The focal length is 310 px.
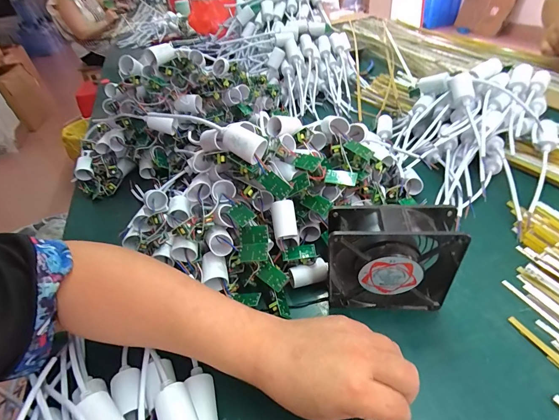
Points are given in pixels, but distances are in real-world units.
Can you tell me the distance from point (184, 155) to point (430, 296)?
43.6 cm

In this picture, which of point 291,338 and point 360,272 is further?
point 360,272

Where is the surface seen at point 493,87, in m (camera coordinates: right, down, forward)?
(0.339, -0.193, 0.486)

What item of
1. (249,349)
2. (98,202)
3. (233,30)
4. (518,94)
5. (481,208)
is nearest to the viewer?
(249,349)

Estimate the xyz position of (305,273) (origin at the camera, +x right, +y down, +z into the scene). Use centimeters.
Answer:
(3.1, 7.4, 36.0)

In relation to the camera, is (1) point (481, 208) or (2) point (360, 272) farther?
(1) point (481, 208)

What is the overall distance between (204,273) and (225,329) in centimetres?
10.8

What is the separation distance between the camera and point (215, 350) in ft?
0.821

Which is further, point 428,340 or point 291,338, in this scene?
point 428,340

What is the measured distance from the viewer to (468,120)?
46.5 cm

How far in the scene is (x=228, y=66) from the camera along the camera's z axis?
0.592 metres

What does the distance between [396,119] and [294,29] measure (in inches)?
13.78

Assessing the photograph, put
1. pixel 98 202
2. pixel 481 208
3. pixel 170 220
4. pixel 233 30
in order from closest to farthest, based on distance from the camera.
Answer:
pixel 170 220 → pixel 481 208 → pixel 98 202 → pixel 233 30

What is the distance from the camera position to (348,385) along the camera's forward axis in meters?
0.217

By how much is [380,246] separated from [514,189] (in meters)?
0.285

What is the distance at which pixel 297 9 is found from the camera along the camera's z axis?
0.806 m

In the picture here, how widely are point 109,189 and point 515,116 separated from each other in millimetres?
693

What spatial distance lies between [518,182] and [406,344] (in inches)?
12.13

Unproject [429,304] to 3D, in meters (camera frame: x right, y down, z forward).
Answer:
(0.161, 0.102, 0.330)

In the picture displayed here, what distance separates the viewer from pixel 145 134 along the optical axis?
1.767 feet

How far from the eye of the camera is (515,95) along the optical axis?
48.8 centimetres

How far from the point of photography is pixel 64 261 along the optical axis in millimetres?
267

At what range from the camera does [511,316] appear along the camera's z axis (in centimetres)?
32.1
